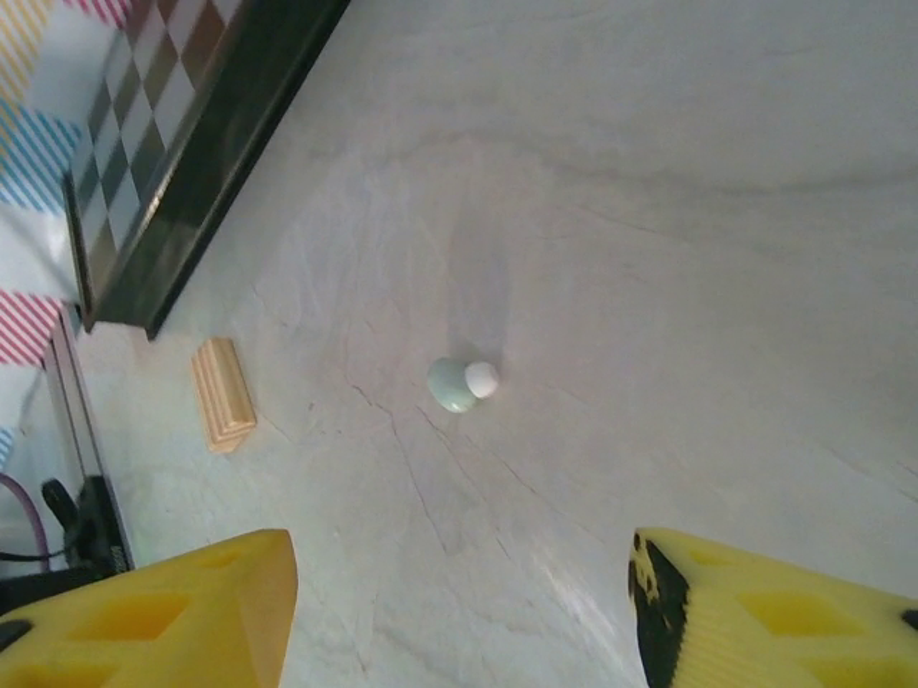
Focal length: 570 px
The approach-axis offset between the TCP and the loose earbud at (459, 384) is 10.4 cm.
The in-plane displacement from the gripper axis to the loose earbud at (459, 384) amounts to 0.1 cm right and 2.7 cm down.
